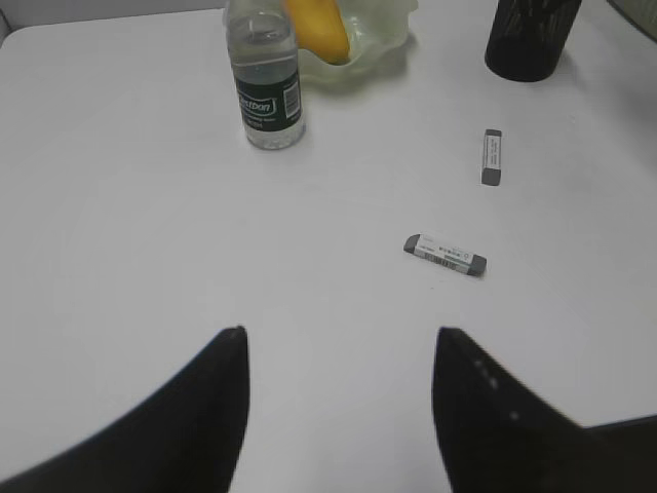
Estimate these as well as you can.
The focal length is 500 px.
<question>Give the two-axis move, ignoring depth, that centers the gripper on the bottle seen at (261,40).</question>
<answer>left 0.060 metres and up 0.071 metres</answer>
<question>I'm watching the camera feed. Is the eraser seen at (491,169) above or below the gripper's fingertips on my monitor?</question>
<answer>above</answer>
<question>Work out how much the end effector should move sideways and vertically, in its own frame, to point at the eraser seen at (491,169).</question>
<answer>right 0.141 metres and down 0.038 metres</answer>
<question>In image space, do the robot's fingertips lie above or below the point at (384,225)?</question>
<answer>below</answer>
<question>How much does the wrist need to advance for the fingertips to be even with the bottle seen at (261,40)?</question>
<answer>0.339 metres</answer>
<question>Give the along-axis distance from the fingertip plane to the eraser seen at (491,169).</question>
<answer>0.348 metres</answer>
